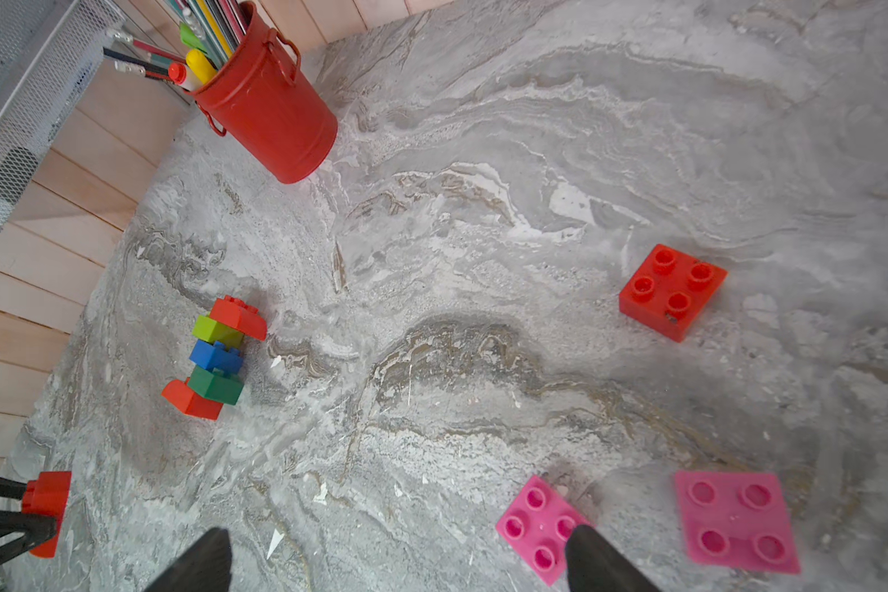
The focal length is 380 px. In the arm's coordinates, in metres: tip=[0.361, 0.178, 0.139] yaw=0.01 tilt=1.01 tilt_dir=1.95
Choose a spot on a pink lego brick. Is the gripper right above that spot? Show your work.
Pink lego brick: pixel (736, 522)
Where the gripper would land: (515, 540)
Offset right in the picture ≈ 0.085 m
Offset up in the picture ≈ 0.008 m
Picture right, in the arm's axes = (cos(yaw), sin(yaw)) = (cos(0.01), sin(0.01)) = (1.000, 0.010)
Picture up, in the arm's axes = (-sin(yaw), cos(yaw)) = (-0.010, 1.000)
Move = offset right × picture right + offset up × picture up = 0.085 × (1.000, 0.010) + 0.008 × (-0.010, 1.000) = (0.085, 0.009) m
Goal = tip + move = (0.361, 0.178) + (0.085, 0.009) = (0.446, 0.187) m
Distance to move = √(0.085² + 0.009²) = 0.085 m
Lined up (within 0.02 m)? 0.085 ≥ 0.02, so no
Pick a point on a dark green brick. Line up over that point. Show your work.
Dark green brick: pixel (221, 388)
Where the gripper would land: (515, 540)
Offset right in the picture ≈ -0.241 m
Offset up in the picture ≈ 0.105 m
Picture right, in the arm's axes = (cos(yaw), sin(yaw)) = (cos(0.01), sin(0.01)) = (1.000, 0.010)
Picture up, in the arm's axes = (-sin(yaw), cos(yaw)) = (-0.010, 1.000)
Move = offset right × picture right + offset up × picture up = -0.241 × (1.000, 0.010) + 0.105 × (-0.010, 1.000) = (-0.242, 0.103) m
Goal = tip + move = (0.361, 0.178) + (-0.242, 0.103) = (0.119, 0.281) m
Distance to move = √((-0.242)² + 0.103²) = 0.263 m
Lined up already (within 0.02 m)? 0.263 ≥ 0.02, so no
